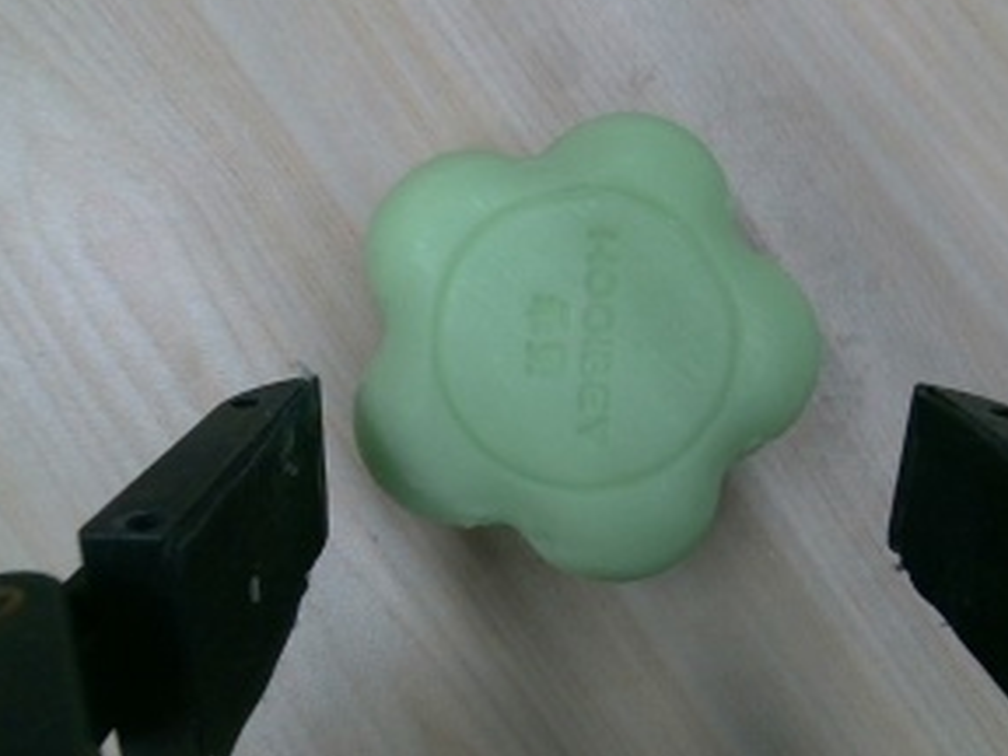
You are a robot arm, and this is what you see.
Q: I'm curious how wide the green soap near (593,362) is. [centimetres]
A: 6 cm
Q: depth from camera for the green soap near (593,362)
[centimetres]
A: 10 cm
